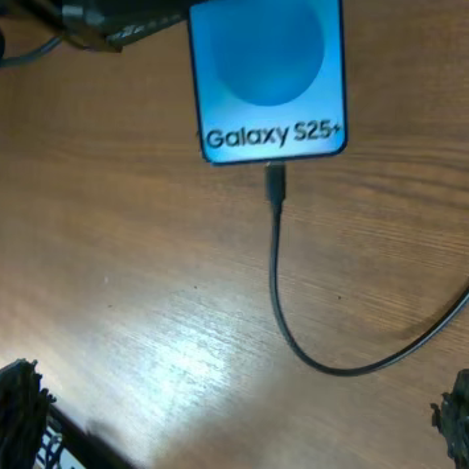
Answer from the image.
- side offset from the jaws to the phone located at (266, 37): right 0.7 centimeters
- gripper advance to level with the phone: 15.4 centimeters
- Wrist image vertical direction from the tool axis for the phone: up
